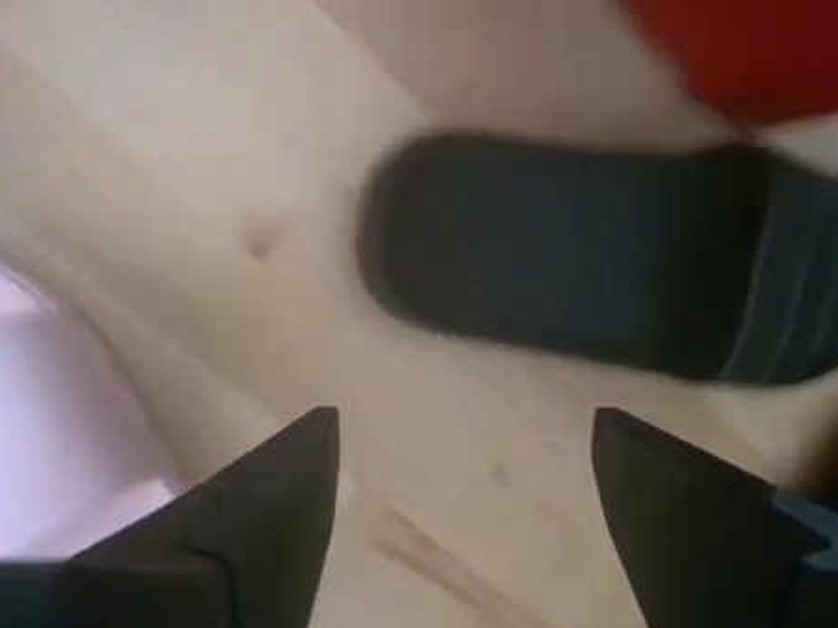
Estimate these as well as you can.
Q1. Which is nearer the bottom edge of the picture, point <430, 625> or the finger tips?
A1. Point <430, 625>

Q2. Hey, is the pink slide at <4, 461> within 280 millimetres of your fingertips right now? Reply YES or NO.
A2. YES

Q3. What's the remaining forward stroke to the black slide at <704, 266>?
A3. About 14.8 centimetres

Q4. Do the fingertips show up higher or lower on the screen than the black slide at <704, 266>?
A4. Lower

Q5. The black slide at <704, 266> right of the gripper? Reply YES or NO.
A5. YES

